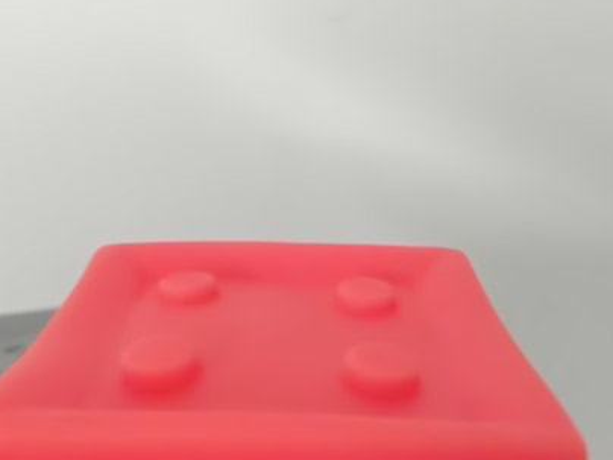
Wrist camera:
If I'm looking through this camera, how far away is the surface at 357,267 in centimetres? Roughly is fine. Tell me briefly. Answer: Its depth is about 10 cm.
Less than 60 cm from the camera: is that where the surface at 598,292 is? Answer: yes
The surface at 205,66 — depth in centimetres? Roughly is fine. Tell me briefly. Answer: Approximately 22 cm.
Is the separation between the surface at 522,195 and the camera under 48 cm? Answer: yes
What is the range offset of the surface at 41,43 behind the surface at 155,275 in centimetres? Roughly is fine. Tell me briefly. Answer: I'd say 11 cm.
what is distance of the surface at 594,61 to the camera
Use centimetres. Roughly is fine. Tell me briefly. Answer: The depth is 22 cm.
